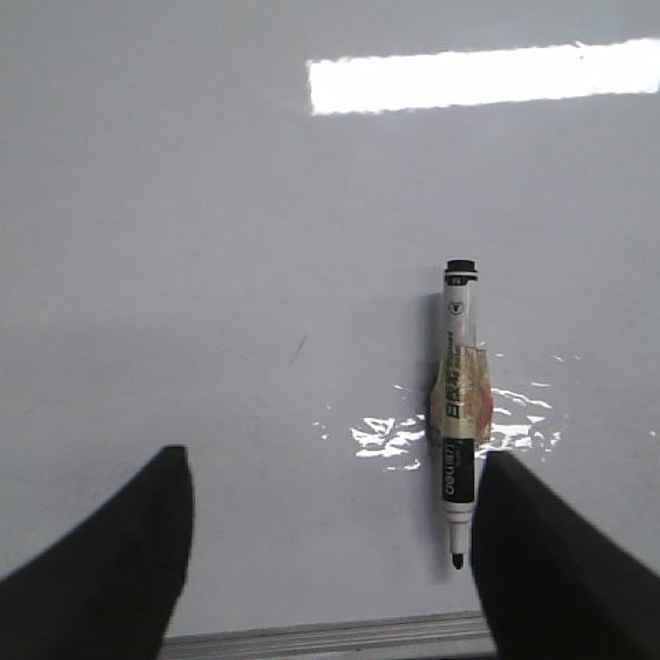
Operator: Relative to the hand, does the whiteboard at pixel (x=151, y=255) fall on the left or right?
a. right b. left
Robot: b
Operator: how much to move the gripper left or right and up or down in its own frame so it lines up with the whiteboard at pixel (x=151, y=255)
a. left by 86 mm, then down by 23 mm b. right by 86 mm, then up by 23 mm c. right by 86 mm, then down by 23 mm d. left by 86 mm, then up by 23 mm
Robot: a
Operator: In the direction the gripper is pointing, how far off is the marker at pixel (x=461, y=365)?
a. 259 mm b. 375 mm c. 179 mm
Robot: c
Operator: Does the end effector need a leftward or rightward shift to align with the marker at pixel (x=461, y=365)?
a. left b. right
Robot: b
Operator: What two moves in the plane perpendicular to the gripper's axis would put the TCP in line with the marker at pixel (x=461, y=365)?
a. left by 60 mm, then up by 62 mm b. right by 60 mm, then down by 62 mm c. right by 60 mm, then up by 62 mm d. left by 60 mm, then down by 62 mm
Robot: b
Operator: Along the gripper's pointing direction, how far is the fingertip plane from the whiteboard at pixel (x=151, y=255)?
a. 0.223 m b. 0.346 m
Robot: a
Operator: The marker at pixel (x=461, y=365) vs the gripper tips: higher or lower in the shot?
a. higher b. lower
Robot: a
